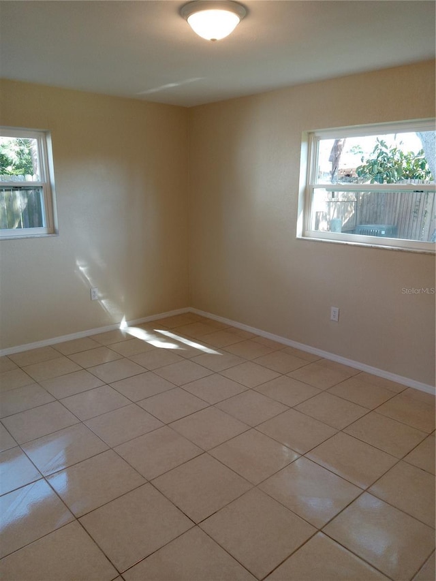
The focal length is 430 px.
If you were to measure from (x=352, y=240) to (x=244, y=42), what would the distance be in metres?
1.72

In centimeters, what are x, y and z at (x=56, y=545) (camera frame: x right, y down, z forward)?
(-67, 106, 178)

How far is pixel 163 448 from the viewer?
2.44m

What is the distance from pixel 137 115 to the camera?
4.16m

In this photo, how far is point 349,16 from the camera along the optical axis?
2045mm

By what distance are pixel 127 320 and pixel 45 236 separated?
3.99 feet

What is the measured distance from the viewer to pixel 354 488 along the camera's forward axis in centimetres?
214

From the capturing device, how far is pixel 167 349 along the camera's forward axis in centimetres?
391

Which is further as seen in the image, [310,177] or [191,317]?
[191,317]

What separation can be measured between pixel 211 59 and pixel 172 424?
7.67 feet

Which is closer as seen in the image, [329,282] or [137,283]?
[329,282]

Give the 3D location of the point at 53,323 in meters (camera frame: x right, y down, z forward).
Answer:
(-1.53, 0.30, 3.97)

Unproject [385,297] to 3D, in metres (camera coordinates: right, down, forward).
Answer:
(1.27, 0.05, 3.24)

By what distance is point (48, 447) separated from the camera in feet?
8.01

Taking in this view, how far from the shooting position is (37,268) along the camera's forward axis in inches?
149

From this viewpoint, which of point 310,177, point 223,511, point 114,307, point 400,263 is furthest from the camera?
point 114,307

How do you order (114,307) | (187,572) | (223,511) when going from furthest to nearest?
1. (114,307)
2. (223,511)
3. (187,572)

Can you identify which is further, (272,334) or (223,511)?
(272,334)

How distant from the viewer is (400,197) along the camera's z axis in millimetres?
3150

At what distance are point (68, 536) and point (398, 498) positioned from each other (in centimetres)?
153

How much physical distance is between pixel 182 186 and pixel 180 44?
2241 millimetres

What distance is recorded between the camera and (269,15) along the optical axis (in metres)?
2.05

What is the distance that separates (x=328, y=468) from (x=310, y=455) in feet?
0.42
